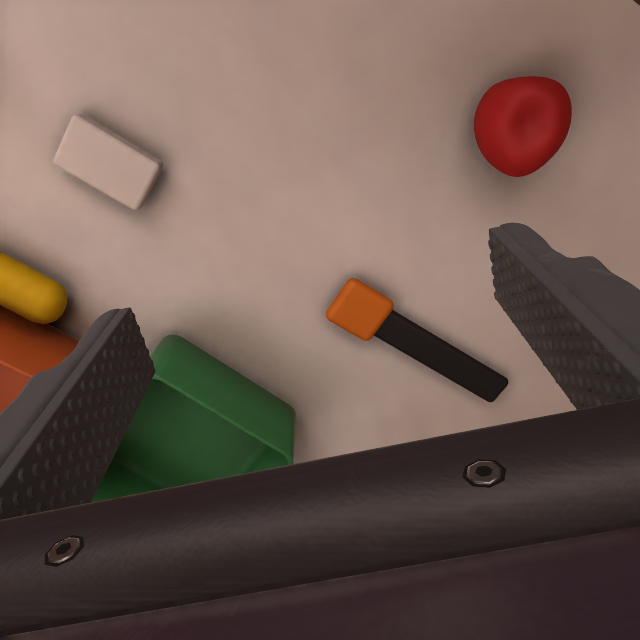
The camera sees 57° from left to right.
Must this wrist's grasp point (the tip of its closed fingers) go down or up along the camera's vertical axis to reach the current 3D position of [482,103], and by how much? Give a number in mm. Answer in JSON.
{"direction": "up", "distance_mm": 113}

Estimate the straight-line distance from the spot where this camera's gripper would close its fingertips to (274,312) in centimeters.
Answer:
21.4

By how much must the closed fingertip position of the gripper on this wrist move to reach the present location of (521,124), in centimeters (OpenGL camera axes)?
(10.8, 9.7, -12.6)

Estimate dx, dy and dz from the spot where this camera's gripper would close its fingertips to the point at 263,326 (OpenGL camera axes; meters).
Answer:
(-0.036, -0.010, -0.217)

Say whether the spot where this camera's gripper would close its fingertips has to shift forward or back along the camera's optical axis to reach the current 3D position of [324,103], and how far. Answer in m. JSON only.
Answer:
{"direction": "forward", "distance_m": 0.159}

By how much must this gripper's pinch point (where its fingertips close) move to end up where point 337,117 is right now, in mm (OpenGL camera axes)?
(12, 113, -162)

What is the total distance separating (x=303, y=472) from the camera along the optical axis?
74mm

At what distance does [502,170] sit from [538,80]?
48 mm

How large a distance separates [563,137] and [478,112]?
0.154ft

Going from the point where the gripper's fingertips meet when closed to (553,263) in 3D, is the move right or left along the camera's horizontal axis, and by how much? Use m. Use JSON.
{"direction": "right", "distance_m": 0.057}

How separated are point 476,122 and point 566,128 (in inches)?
1.84

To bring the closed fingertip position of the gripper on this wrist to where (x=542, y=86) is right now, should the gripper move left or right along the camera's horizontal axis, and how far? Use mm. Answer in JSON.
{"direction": "right", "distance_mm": 115}

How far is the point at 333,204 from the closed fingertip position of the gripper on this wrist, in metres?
0.195

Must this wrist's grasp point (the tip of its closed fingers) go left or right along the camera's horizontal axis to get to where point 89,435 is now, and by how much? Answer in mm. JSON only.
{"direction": "left", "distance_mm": 53}

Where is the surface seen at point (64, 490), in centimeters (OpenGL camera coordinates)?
(-5.5, -3.7, -12.8)

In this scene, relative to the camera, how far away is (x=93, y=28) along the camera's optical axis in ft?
1.079

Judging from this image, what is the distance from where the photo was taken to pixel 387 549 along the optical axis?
6.0 cm

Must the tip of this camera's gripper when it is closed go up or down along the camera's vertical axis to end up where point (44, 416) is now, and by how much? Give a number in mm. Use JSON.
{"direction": "down", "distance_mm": 26}

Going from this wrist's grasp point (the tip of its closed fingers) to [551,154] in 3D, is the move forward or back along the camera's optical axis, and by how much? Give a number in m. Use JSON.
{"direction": "forward", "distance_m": 0.133}

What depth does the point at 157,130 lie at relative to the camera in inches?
13.81
